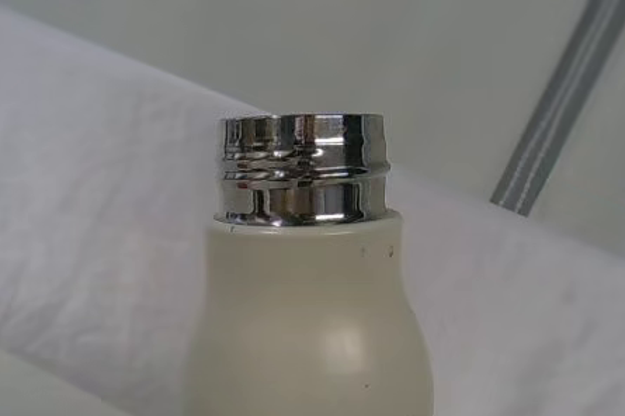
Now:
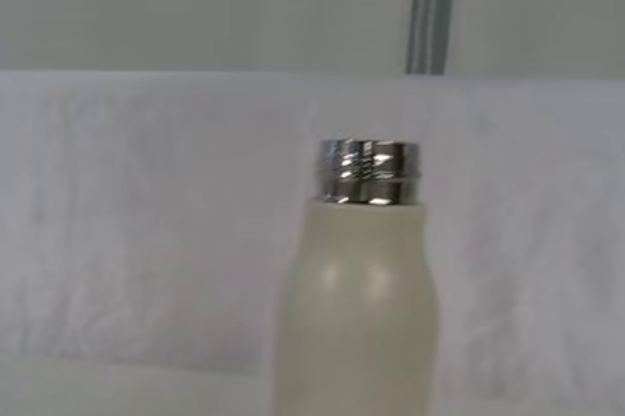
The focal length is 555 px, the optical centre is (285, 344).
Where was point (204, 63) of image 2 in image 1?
[296, 108]
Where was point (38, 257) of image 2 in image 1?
[50, 246]
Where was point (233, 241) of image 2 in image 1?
hidden
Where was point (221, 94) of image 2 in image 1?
hidden
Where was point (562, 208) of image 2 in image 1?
[620, 408]
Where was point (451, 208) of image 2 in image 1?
[505, 364]
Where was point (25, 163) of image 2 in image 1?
[75, 145]
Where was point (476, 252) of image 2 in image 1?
out of view
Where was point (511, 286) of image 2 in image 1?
out of view
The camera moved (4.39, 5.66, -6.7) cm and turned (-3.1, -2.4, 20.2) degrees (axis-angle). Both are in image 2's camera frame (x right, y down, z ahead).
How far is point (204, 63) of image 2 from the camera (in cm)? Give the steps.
Same point in image 1: (296, 108)
Lens distortion: small
Corrected for the turn = (296, 108) rotated by (3.1, 2.4, -20.2) degrees = (230, 80)
Shift in x = 230 - 204 = 26 px
Pixels from centre = 230 - 285 = -55 px
Depth = (focal length × move right - pixels from centre × move ahead) / shift = (555 × 4.39 - (-55) × (-6.7)) / 26 = (2436.45 - 368.5) / 26 = 2067.95 / 26 = 79.5 cm
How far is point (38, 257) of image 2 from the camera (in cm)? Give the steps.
Same point in image 1: (50, 246)
Lens distortion: small
Corrected for the turn = (50, 246) rotated by (3.1, 2.4, -20.2) degrees = (51, 300)
Shift in y = 300 - 257 = 43 px
Pixels from centre = 300 - 344 = -44 px
Depth = (focal length × move down - pixels from centre × move ahead) / shift = (555 × 5.66 - (-44) × (-6.7)) / 43 = (3141.3 - 294.8) / 43 = 2846.5 / 43 = 66.2 cm
